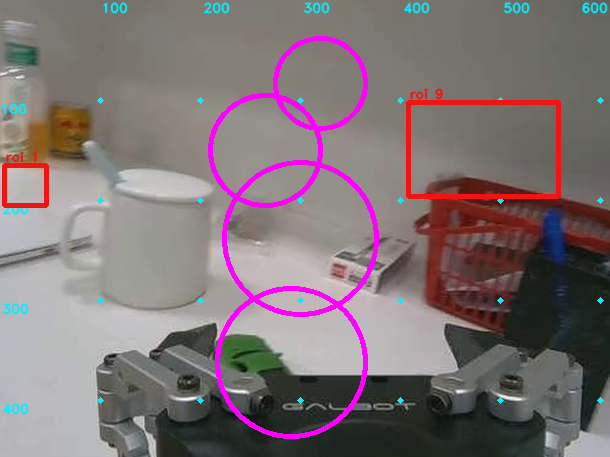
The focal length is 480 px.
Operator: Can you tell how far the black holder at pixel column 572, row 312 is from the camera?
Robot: The black holder at pixel column 572, row 312 sits about 0.322 m away.
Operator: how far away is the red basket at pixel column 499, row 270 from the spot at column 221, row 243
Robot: Looks like 0.295 m.
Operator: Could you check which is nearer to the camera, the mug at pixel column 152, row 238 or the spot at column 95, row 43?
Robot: It looks like the mug at pixel column 152, row 238 is nearer.
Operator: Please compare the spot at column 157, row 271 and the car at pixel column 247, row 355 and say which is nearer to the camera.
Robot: Pretty sure it's the car at pixel column 247, row 355.
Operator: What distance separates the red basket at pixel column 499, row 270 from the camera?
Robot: I'd say 0.434 m.
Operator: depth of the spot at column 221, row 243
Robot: About 0.549 m from the camera.
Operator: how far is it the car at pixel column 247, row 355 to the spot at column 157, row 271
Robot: Somewhere around 0.112 m.
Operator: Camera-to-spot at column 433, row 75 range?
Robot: Estimated at 0.603 m.
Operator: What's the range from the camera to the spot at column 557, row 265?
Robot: The spot at column 557, row 265 sits about 0.323 m away.
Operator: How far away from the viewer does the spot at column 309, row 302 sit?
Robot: I'd say 0.451 m.
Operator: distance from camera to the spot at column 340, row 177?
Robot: That's 0.694 m.
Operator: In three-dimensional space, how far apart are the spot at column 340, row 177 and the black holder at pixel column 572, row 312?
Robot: The distance is about 0.414 m.
